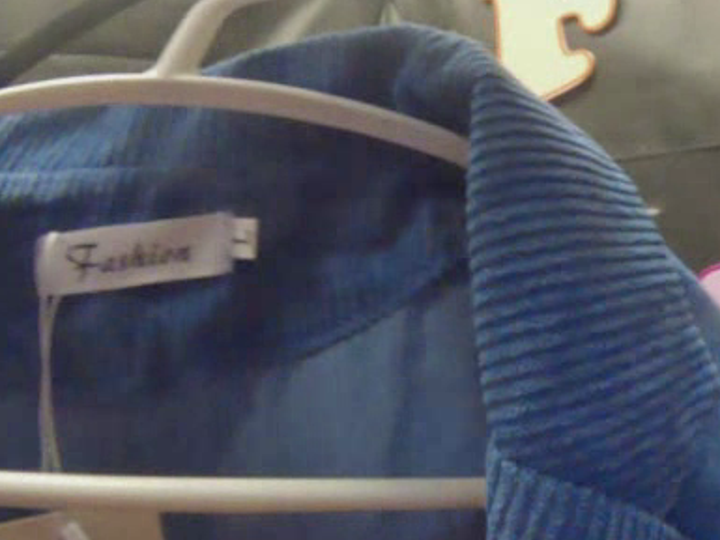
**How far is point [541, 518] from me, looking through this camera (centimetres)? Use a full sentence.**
Point [541, 518] lies at roughly 9 cm from the camera.

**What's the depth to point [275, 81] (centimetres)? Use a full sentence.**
Point [275, 81] appears at a camera distance of 14 cm.

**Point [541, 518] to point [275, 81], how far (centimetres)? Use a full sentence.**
The distance from point [541, 518] to point [275, 81] is 13 cm.

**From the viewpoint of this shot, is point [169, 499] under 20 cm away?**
yes

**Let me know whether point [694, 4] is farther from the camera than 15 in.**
yes

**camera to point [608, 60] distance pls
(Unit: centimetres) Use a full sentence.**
The distance from the camera to point [608, 60] is 62 cm.

